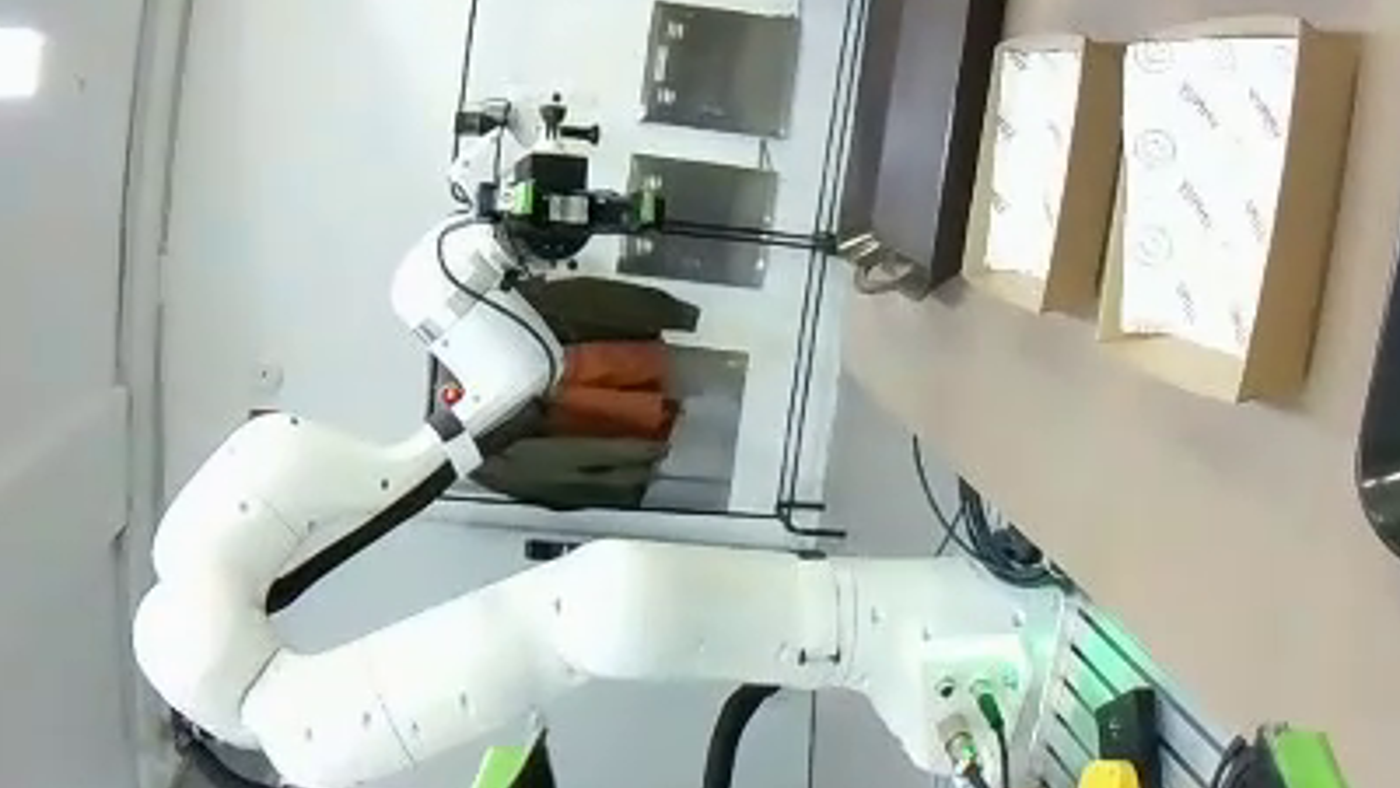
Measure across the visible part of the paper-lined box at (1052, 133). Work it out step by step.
Real size ≈ 14.7 cm
Edges: (1028, 306), (1067, 35)
Apparent size = sqrt((1067 - 1028)^2 + (306 - 35)^2) = 274 px
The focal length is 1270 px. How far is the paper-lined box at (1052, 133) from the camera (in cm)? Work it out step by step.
Depth = focal length * real size / apparent size = 1270 * 14.7 / 274 = 68.1 cm
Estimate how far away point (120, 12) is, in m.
3.332
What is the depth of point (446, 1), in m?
4.100
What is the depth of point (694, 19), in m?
4.291
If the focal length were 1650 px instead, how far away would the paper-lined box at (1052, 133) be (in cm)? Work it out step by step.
Depth = focal length * real size / apparent size = 1650 * 14.7 / 274 = 88.5 cm
